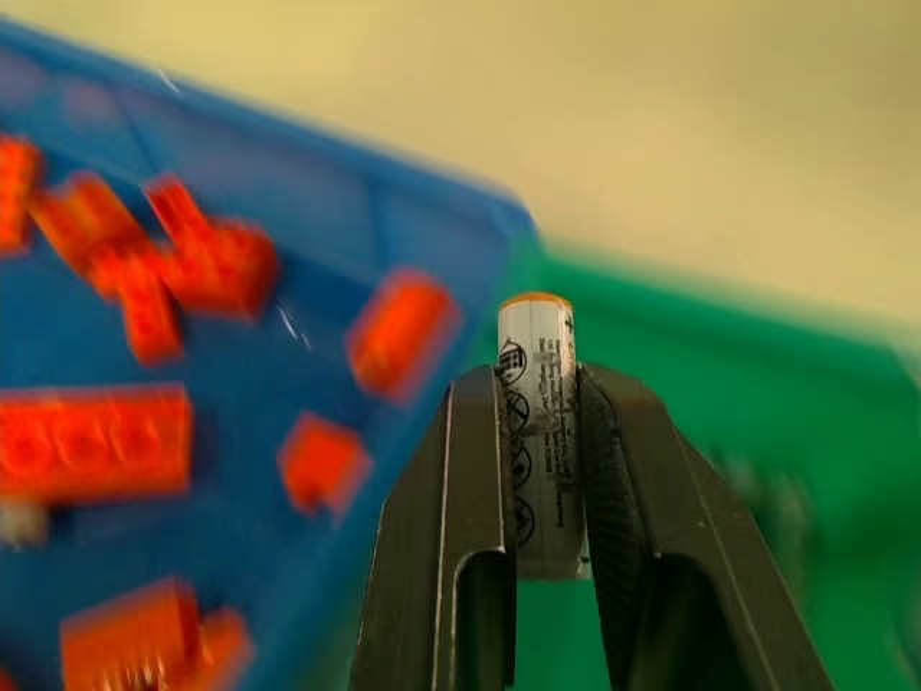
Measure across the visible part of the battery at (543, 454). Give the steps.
True size ≈ 4.5 cm
Endpoints: (532, 295), (552, 579)
Size in the image = √((552 - 532)² + (579 - 295)²) = 285 px
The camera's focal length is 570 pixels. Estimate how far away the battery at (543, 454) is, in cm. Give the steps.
Depth = focal length · true size / size in the image = 570 · 4.5 / 285 = 9.0 cm
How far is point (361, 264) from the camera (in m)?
0.21
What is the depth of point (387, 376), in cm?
18.1
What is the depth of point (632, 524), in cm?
6.1
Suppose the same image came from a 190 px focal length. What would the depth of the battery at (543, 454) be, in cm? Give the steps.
Depth = focal length · true size / size in the image = 190 · 4.5 / 285 = 3.0 cm
